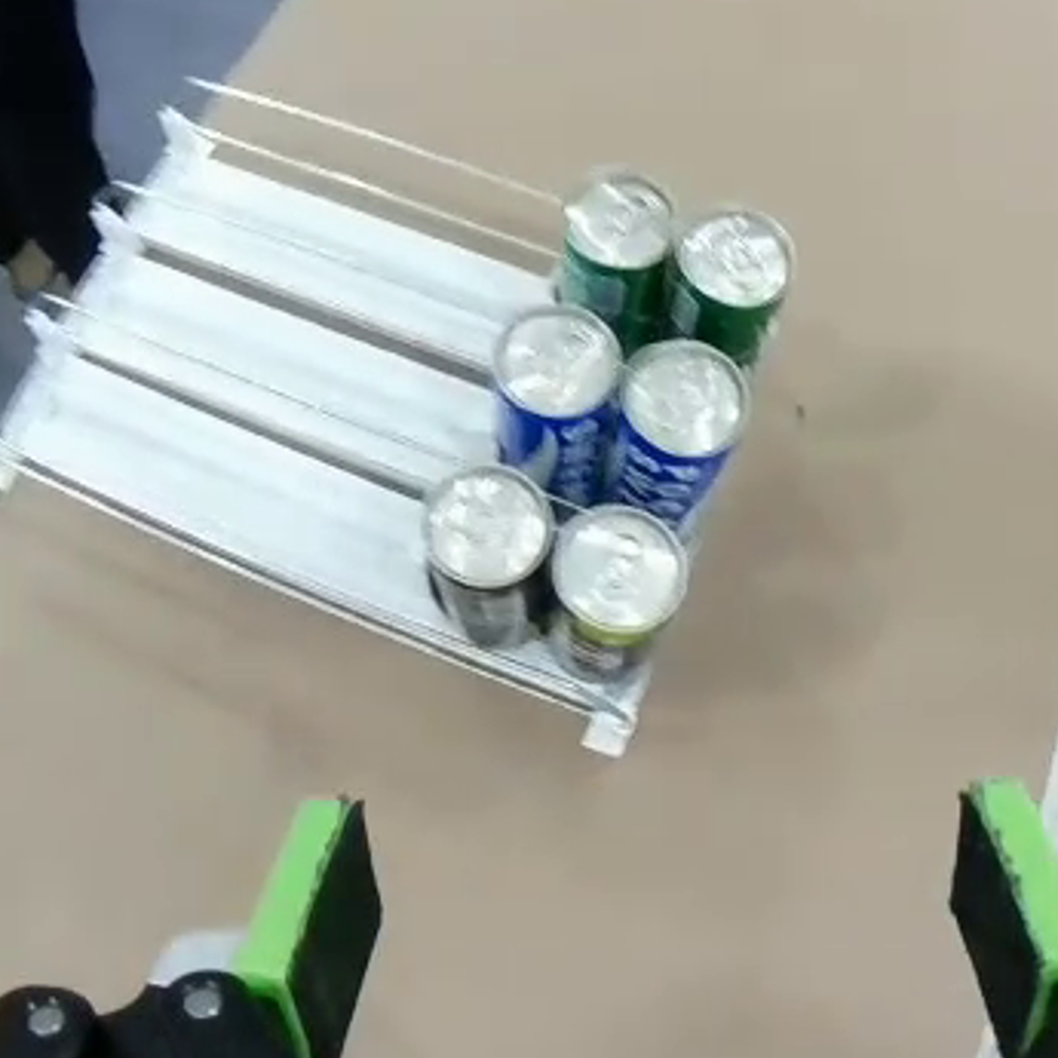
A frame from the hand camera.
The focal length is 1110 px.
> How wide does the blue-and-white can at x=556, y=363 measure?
about 4.6cm
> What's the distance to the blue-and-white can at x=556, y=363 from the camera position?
about 44.6cm
